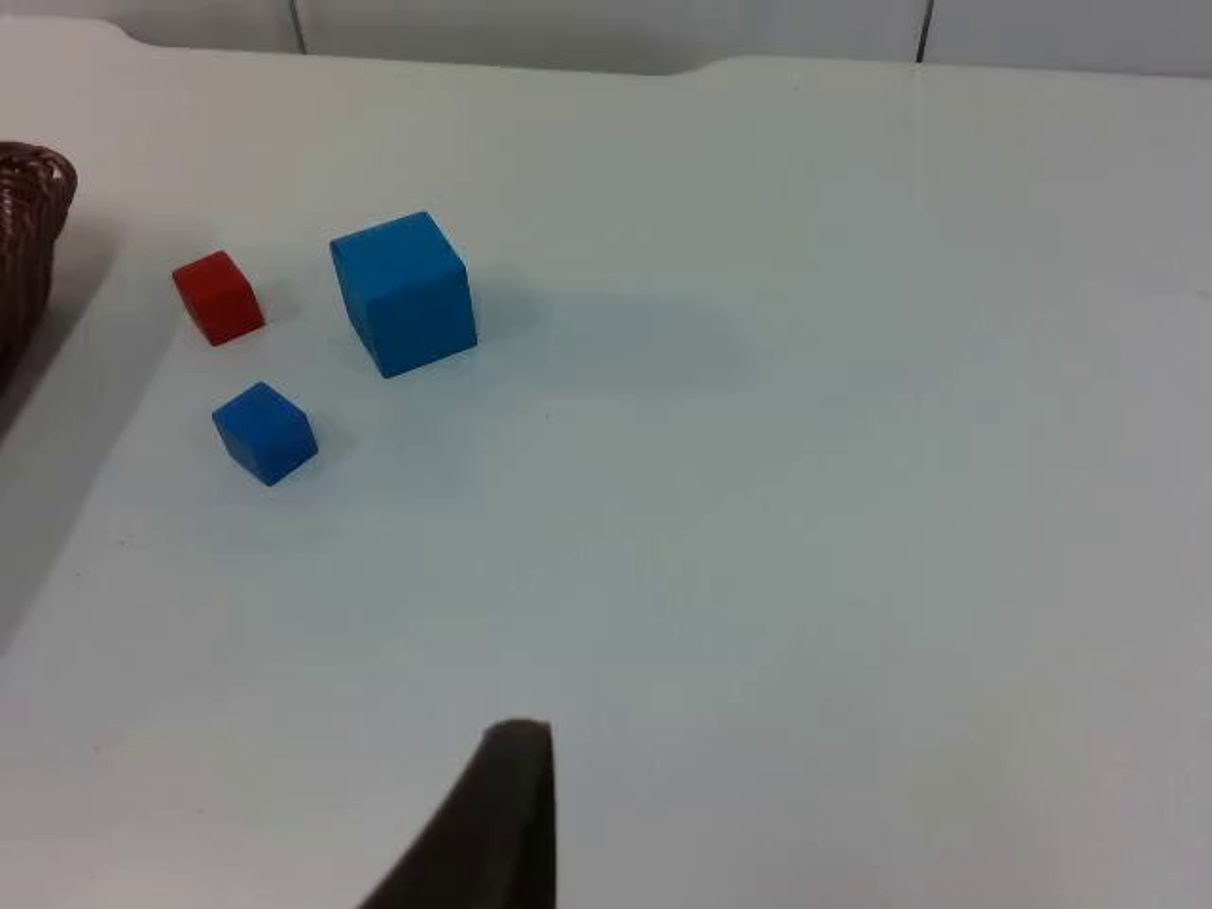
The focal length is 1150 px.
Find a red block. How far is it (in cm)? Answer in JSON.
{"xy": [220, 302], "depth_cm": 55.4}
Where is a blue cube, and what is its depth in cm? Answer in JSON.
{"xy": [406, 292], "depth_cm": 51.7}
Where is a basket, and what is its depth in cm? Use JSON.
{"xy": [35, 175], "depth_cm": 54.4}
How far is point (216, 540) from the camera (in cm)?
48.9
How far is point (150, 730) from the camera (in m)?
0.431
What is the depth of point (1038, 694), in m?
0.433
